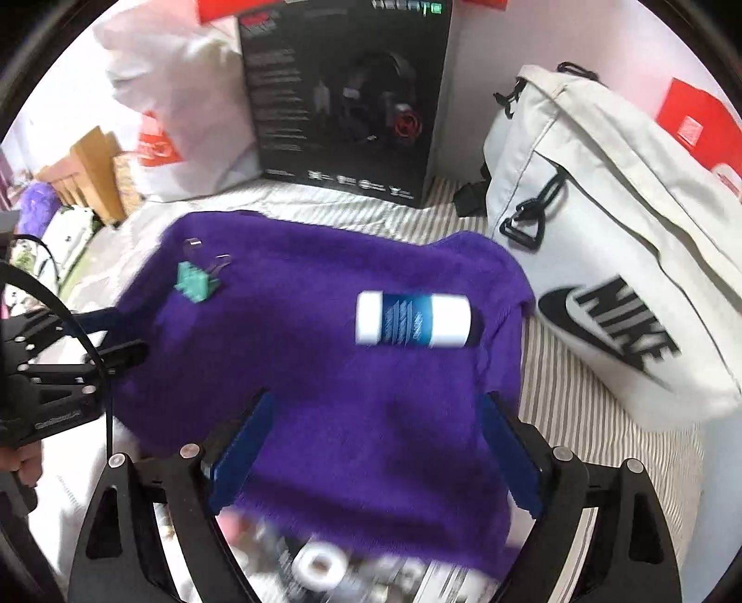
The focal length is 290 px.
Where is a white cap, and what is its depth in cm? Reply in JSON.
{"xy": [369, 300], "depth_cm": 18.7}
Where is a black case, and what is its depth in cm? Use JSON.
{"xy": [343, 78], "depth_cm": 19.2}
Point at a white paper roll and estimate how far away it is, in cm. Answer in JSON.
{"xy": [330, 560], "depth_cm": 11.2}
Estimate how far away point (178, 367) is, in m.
0.190
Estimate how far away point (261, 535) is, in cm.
13.7
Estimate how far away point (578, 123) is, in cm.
11.7
